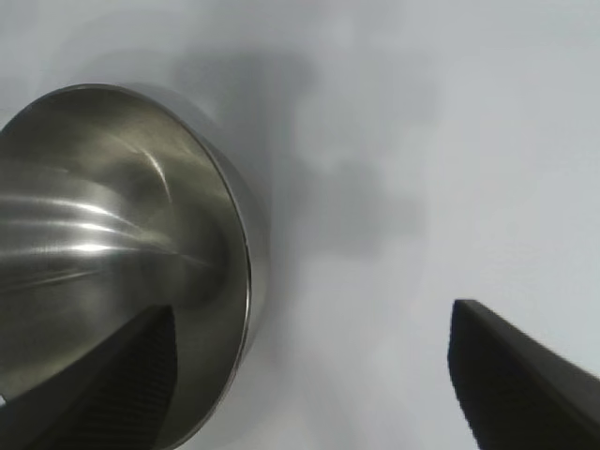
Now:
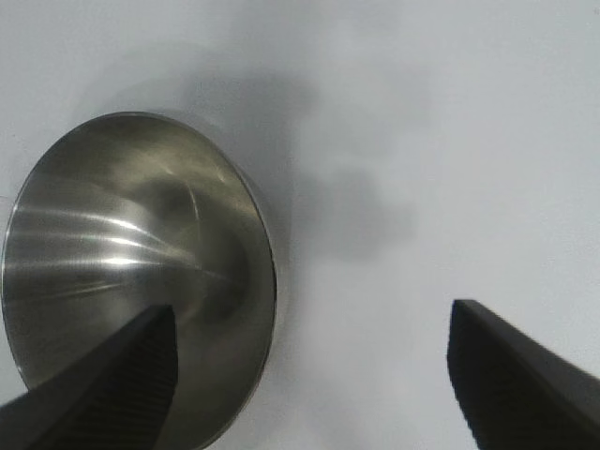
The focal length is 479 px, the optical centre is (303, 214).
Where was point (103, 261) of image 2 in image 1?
[74, 248]
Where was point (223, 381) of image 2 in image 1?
[203, 368]
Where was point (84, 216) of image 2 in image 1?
[50, 201]
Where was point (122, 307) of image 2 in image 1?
[96, 294]
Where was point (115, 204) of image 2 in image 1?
[82, 188]
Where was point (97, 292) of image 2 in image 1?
[68, 280]
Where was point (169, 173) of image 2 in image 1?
[139, 154]
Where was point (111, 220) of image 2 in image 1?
[79, 205]
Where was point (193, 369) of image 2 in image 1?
hidden
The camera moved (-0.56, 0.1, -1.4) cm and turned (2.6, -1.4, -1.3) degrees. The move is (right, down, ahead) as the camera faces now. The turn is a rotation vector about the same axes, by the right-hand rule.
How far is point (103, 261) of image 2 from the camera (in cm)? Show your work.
Match in image 1: (74, 248)
Lens distortion: small
Without the rotation = (74, 248) rotated by (-2.6, 1.4, 1.3) degrees = (86, 264)
Shift in x = 86 − 103 = -17 px
Pixels from centre = 86 − 303 = -217 px
Depth = (focal length × move right − pixels from centre × move ahead) ÷ shift = (479 × (-0.56) − (-217) × (-1.4)) ÷ (-17) = (-268.24 − 303.8) ÷ (-17) = -572.04 ÷ (-17) = 33.6 cm
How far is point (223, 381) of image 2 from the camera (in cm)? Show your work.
Match in image 1: (203, 368)
Lens distortion: small
Without the rotation = (203, 368) rotated by (-2.6, 1.4, 1.3) degrees = (210, 389)
Shift in x = 210 − 223 = -13 px
Pixels from centre = 210 − 303 = -93 px
Depth = (focal length × move right − pixels from centre × move ahead) ÷ shift = (479 × (-0.56) − (-93) × (-1.4)) ÷ (-13) = (-268.24 − 130.2) ÷ (-13) = -398.44 ÷ (-13) = 30.6 cm
